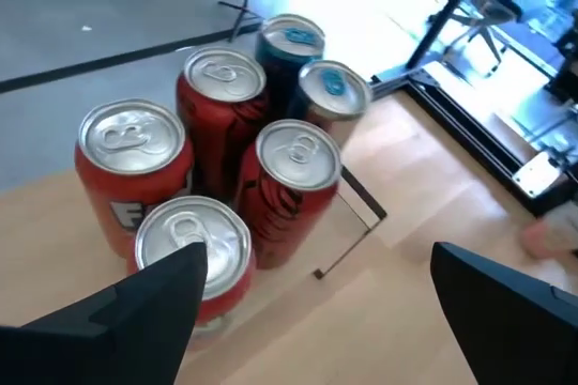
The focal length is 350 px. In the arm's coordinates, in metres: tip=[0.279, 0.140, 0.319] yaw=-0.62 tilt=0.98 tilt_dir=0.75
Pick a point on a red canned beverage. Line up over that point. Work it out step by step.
Red canned beverage: pixel (134, 148)
Where the gripper would land: (208, 381)
Offset right in the image ≈ -0.077 m
Offset up in the image ≈ 0.080 m
Image right, in the arm's axes = (cos(yaw), sin(yaw)) = (cos(-0.62), sin(-0.62)) = (0.814, -0.581)
Image up, in the arm's axes = (-sin(yaw), cos(yaw)) = (0.581, 0.814)
Move = offset right × image right + offset up × image up = -0.077 × (0.814, -0.581) + 0.080 × (0.581, 0.814) = (-0.016, 0.110) m
Target = tip + move = (0.279, 0.140) + (-0.016, 0.110) = (0.263, 0.250) m
Distance to move = √((-0.016)² + 0.110²) = 0.111 m
Lined up before the move (within 0.02 m)? 0.111 ≥ 0.02, so no
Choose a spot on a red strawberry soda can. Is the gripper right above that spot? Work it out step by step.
Red strawberry soda can: pixel (222, 101)
Where the gripper would land: (208, 381)
Offset right in the image ≈ -0.034 m (measured parallel to the ground, though from here the point appears right of the landing spot)
Offset up in the image ≈ 0.129 m
Image right, in the arm's axes = (cos(yaw), sin(yaw)) = (cos(-0.62), sin(-0.62)) = (0.814, -0.581)
Image up, in the arm's axes = (-sin(yaw), cos(yaw)) = (0.581, 0.814)
Move = offset right × image right + offset up × image up = -0.034 × (0.814, -0.581) + 0.129 × (0.581, 0.814) = (0.047, 0.125) m
Target = tip + move = (0.279, 0.140) + (0.047, 0.125) = (0.326, 0.265) m
Distance to move = √(0.047² + 0.125²) = 0.134 m
Lined up (within 0.02 m)? 0.134 ≥ 0.02, so no
